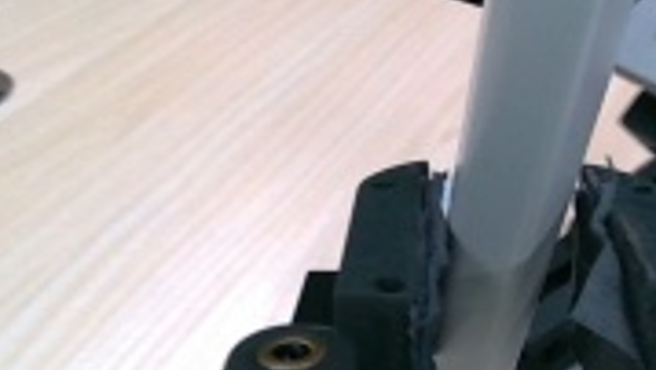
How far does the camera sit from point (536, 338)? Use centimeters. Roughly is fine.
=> 21
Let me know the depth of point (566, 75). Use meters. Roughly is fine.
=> 0.08
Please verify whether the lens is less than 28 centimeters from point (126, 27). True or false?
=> False
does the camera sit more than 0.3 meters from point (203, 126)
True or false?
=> True
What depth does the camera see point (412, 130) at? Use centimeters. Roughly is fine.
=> 45
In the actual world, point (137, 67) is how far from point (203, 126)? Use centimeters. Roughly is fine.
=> 7
